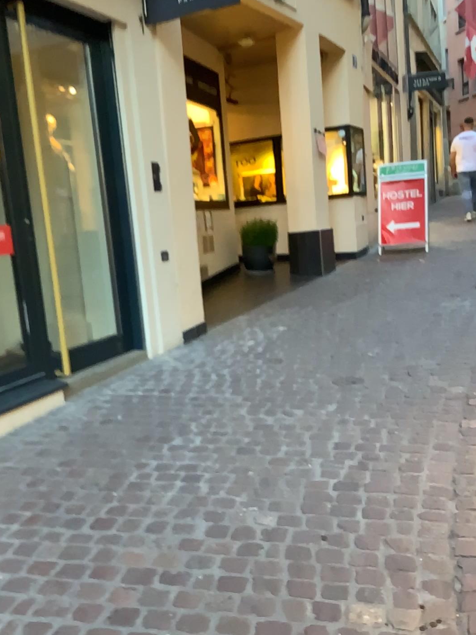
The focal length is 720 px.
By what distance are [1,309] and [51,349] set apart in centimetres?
39

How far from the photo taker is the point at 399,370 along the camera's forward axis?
4.36 meters

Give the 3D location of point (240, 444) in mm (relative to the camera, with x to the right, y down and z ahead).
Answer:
(13, 594, 3354)

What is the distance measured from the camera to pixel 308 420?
360 cm

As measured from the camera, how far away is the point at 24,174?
4.08 metres

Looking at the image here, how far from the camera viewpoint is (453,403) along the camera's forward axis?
3.70 m

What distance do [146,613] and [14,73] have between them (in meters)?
3.15

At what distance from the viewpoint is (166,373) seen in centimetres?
457

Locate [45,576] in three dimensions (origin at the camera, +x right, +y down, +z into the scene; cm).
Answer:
(-63, 85, 232)

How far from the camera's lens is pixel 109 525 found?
2.66 m

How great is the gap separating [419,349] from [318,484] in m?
2.15

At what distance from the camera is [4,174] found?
13.5 feet

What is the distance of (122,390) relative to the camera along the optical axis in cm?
431

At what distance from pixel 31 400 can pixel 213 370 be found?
120 cm

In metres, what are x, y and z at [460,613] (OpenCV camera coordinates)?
(0.62, 0.83, 2.03)

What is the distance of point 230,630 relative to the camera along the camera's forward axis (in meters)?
2.00

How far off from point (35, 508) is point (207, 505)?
70cm
